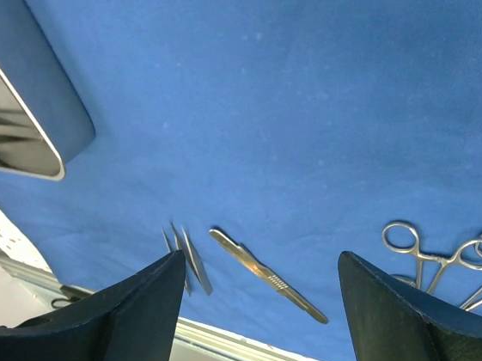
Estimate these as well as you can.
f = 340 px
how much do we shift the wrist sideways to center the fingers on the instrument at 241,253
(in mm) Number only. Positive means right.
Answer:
-20
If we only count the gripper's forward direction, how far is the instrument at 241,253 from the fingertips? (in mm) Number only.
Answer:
87
